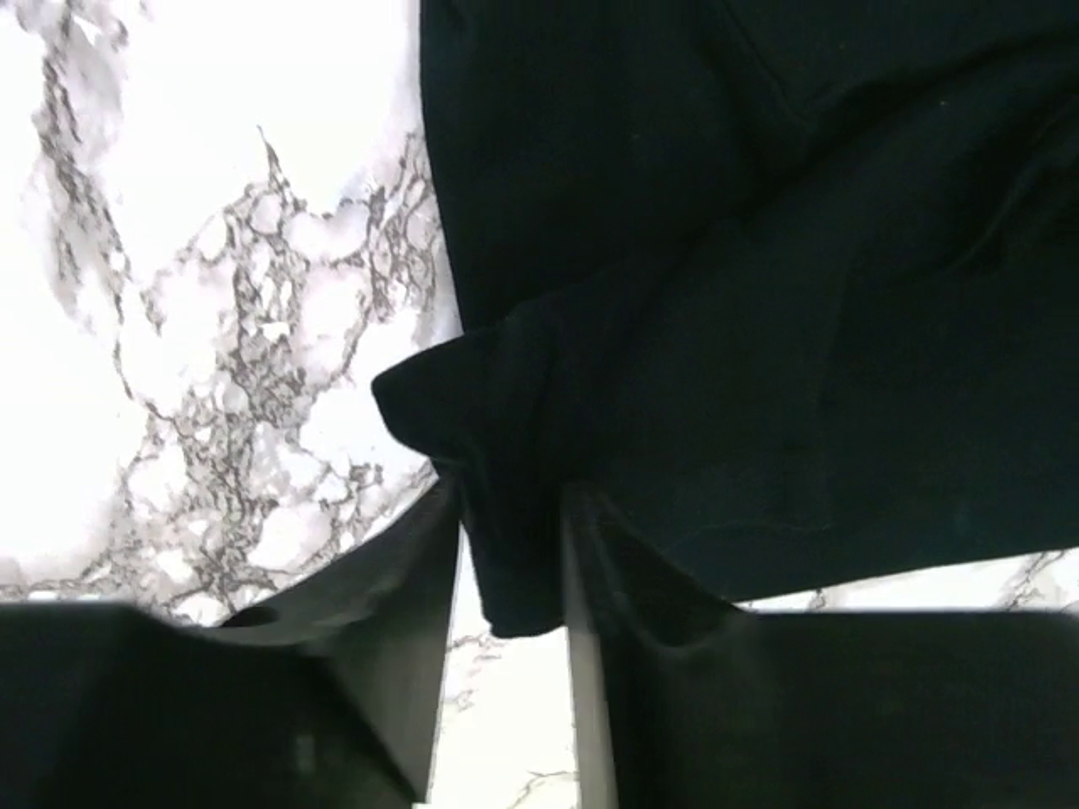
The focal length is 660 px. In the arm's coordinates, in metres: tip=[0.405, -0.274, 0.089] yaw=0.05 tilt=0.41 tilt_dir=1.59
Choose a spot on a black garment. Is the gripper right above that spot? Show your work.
Black garment: at (766, 262)
Where the gripper would land: (516, 469)
Offset right in the image: about 0.063 m
Offset up in the image: about 0.043 m
Image right, in the arm's axes = (cos(yaw), sin(yaw)) = (cos(0.05), sin(0.05)) = (0.999, 0.050)
Image up, in the arm's axes = (-sin(yaw), cos(yaw)) = (-0.050, 0.999)
Move = offset right * image right + offset up * image up = 0.063 * (0.999, 0.050) + 0.043 * (-0.050, 0.999) = (0.061, 0.046) m
New position = tip + move = (0.405, -0.274) + (0.061, 0.046) = (0.466, -0.228) m
Length of the move = sqrt(0.061^2 + 0.046^2) = 0.076 m
Lined up (within 0.02 m)? 0.076 >= 0.02, so no
